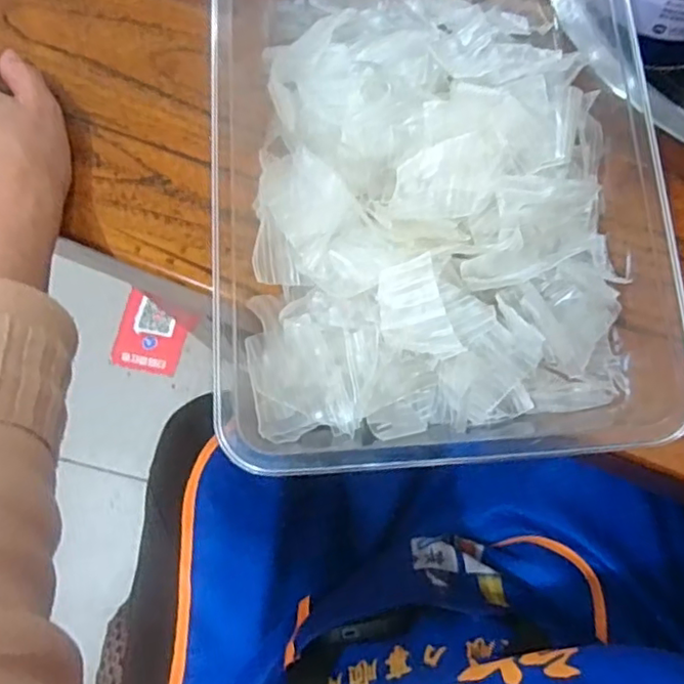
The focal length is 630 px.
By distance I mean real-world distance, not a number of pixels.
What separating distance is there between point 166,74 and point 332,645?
384 millimetres

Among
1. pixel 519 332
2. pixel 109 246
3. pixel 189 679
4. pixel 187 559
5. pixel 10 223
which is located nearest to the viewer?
pixel 519 332

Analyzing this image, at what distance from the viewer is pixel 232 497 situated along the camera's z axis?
0.542 metres

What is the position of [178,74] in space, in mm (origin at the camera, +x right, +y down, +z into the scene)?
(-101, -169, 409)

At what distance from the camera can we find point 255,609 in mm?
495

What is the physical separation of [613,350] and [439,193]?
131mm

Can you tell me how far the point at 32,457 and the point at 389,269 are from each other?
17.8 cm

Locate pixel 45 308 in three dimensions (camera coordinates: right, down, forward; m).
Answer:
(-0.141, -0.016, 0.319)

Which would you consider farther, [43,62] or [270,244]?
[43,62]

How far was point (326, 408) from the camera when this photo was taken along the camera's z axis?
328mm

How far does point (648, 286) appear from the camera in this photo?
0.353m

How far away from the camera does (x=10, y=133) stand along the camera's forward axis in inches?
14.36

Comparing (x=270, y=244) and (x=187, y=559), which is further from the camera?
(x=187, y=559)

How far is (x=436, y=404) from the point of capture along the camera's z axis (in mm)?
327

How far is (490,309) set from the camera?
1.010 ft

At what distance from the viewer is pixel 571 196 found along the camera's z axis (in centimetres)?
31.5

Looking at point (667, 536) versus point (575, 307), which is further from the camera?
point (667, 536)

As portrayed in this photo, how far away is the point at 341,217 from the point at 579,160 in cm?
13.9

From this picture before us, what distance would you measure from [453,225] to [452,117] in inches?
2.33

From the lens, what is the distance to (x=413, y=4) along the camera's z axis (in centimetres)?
37.5

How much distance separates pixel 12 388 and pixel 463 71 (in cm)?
27.5

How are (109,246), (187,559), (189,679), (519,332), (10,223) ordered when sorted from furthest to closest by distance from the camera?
(187,559), (189,679), (109,246), (10,223), (519,332)

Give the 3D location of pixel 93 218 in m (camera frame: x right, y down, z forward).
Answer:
(-0.145, -0.073, 0.390)
